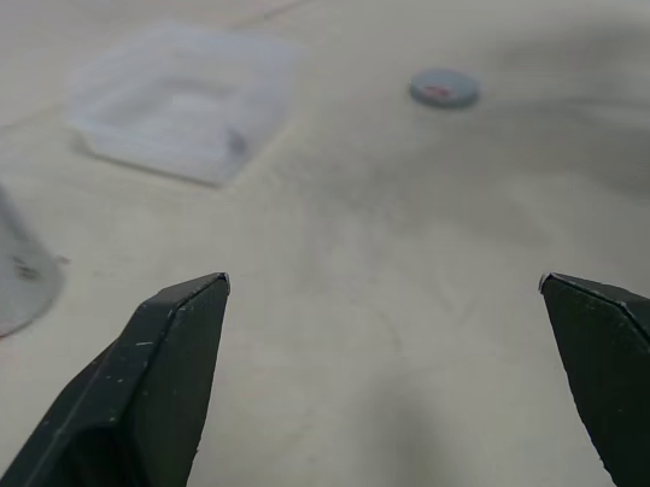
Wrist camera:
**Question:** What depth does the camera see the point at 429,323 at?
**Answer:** about 19.7 cm

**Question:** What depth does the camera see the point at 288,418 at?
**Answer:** about 16.5 cm

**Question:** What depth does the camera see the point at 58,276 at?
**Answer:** about 21.4 cm

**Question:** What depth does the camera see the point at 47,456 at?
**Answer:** about 5.6 cm

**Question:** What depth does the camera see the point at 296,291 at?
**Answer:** about 21.1 cm

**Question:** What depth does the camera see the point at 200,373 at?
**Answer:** about 8.5 cm

